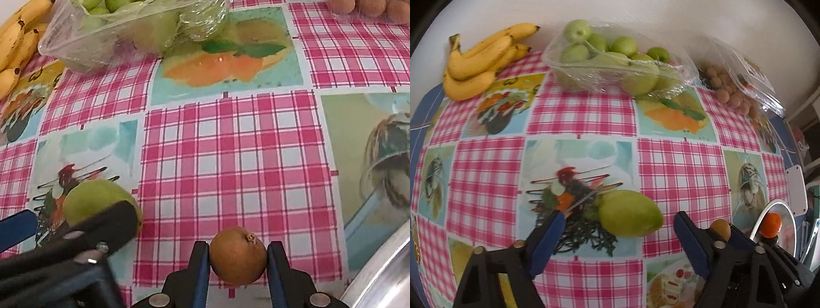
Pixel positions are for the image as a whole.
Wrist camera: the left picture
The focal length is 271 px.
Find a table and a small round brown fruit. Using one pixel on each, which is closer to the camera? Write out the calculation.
Table: at (236, 150), depth ≈ 17.2 cm
Small round brown fruit: at (237, 255), depth ≈ 10.8 cm
Depths: 10.8 < 17.2
Closer: small round brown fruit
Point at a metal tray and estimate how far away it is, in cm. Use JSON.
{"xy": [409, 278], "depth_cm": 12.2}
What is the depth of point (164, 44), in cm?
20.6
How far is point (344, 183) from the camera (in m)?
0.153
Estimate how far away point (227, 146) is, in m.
0.174
